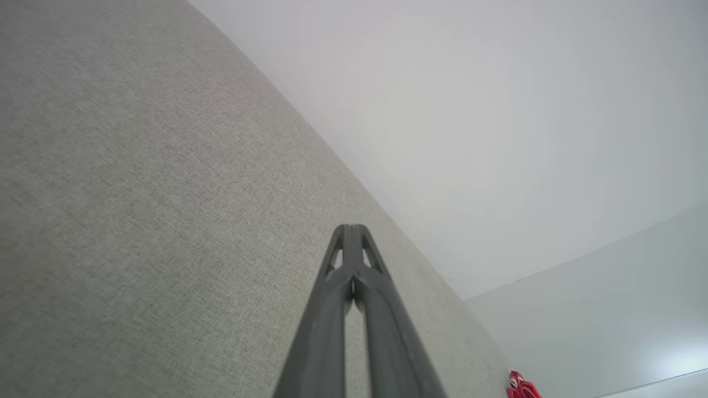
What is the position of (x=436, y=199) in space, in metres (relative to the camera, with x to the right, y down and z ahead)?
(0.218, 0.025, 0.695)

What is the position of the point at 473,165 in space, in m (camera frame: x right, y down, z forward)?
(0.286, -0.059, 0.633)

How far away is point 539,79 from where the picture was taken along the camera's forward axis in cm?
50.5

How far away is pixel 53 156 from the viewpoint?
0.477ft

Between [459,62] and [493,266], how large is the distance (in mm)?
589

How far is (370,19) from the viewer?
1.659ft

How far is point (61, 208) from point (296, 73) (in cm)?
49.8

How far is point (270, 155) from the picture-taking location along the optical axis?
0.295m

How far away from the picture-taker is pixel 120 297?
141 millimetres

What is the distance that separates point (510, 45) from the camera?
1.583 feet

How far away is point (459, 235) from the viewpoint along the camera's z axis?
0.750 metres

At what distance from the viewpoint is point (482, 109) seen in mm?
563

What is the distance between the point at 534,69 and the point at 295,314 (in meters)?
0.577

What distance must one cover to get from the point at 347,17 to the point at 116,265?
0.533 meters

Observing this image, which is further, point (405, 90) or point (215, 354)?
point (405, 90)

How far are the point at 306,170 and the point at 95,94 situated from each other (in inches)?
7.90

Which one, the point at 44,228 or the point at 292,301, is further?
the point at 292,301

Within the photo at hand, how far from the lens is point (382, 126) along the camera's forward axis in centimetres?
60.7

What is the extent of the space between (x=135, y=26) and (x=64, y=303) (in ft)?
0.862

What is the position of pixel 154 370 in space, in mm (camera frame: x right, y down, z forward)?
(-103, 95, 138)

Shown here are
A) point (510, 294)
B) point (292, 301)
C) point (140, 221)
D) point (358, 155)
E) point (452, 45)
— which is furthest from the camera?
point (510, 294)

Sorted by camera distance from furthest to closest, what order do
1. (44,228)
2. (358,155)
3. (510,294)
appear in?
(510,294) > (358,155) > (44,228)

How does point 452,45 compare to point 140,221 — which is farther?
point 452,45
